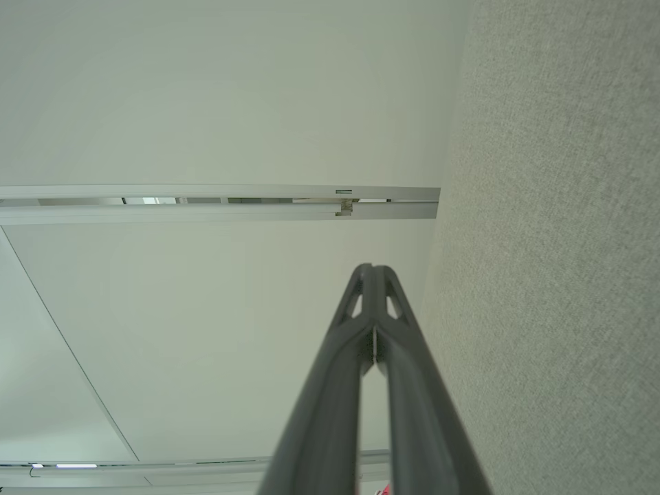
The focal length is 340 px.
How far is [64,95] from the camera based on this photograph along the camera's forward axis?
0.534 m

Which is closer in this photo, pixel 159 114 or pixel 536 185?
pixel 536 185

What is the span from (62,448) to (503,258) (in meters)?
1.221

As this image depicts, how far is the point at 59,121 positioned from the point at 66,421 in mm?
766

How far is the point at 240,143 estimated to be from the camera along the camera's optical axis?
1.868 ft

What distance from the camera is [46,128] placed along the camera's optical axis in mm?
561

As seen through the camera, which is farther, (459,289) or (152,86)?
(152,86)

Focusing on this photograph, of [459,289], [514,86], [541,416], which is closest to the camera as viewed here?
[541,416]

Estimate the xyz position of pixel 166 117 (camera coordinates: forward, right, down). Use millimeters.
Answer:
(549, -253, -202)

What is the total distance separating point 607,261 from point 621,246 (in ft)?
0.035

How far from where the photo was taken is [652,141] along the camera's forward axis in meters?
0.125

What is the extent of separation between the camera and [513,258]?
0.231 m

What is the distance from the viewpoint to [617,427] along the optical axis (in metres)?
0.142

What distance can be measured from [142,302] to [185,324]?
9.5 cm

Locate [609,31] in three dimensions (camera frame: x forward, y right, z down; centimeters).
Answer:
(14.6, 13.4, -10.4)

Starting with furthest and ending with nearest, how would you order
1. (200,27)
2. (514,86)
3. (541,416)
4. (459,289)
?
(200,27), (459,289), (514,86), (541,416)

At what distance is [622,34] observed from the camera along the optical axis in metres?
0.138

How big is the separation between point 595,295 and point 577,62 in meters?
0.124

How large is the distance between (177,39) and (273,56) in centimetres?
13.5

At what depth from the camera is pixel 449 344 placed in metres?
0.363

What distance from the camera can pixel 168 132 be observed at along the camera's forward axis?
559 millimetres

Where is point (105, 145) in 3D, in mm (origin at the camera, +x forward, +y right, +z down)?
(569, -357, -163)

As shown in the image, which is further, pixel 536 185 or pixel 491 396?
pixel 491 396
